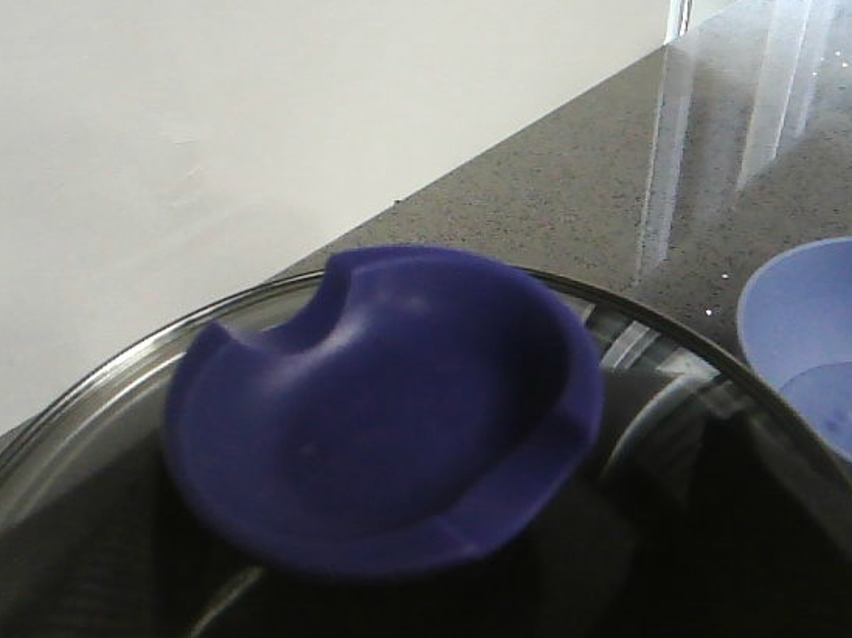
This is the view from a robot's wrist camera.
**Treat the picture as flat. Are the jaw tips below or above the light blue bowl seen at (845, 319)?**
Below

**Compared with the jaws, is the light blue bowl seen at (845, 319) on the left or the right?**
Right

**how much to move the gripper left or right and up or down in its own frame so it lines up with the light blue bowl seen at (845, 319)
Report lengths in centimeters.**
18.2 cm right and 8.5 cm down

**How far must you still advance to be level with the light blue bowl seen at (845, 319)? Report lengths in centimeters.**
Approximately 22.4 cm

